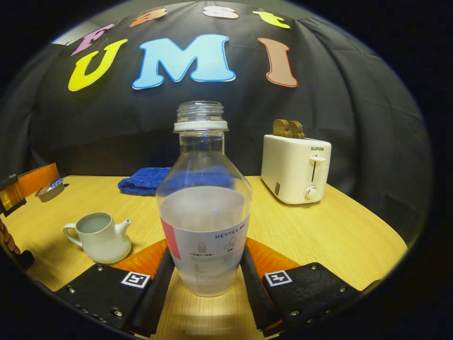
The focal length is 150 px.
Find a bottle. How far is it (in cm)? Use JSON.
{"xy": [203, 191], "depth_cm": 7.5}
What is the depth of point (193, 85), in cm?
38.5
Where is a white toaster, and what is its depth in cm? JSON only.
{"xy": [296, 159], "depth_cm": 24.4}
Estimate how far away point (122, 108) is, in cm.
40.3
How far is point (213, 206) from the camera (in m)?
0.073
